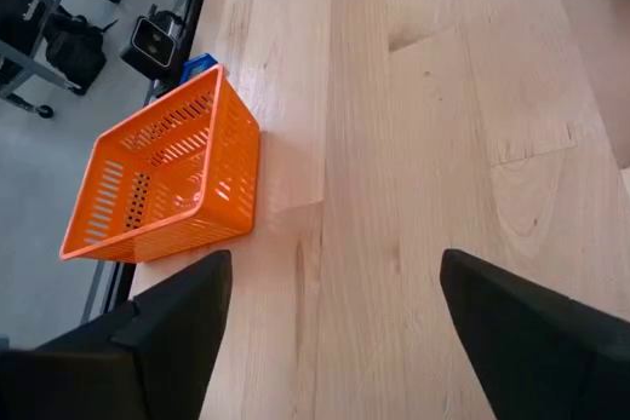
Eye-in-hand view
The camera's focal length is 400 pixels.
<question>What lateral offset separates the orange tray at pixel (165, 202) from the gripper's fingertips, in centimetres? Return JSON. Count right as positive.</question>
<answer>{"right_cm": -12.9}</answer>
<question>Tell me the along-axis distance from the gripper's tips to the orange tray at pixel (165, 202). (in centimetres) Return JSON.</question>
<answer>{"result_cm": 21.5}</answer>
